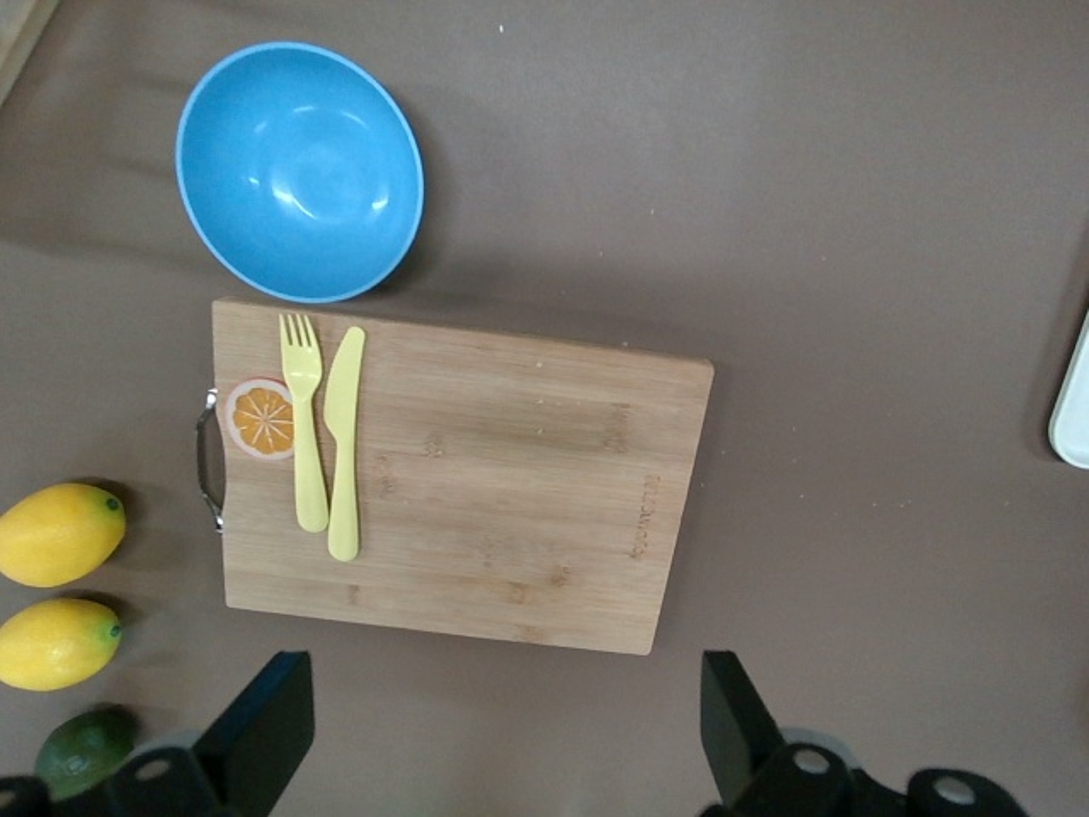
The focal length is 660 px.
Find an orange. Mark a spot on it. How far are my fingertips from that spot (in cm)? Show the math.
Where the fingertips would meet: pixel (508, 665), depth ≈ 16.4 cm
Orange: pixel (259, 404), depth ≈ 44.0 cm
Ahead = object depth - fingertip depth = 44.0 - 16.4 = 27.6 cm
Right of the fingertips ≈ -18.4 cm
Down from the fingertips ≈ -7.0 cm
Straight-line distance = sqrt(ahead^2 + right^2 + down^2) = sqrt(27.6^2 + (-18.4)^2 + (-7.0)^2) = 33.9 cm
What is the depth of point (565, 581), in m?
0.49
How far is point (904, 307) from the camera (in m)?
0.43
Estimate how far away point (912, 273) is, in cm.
42.6
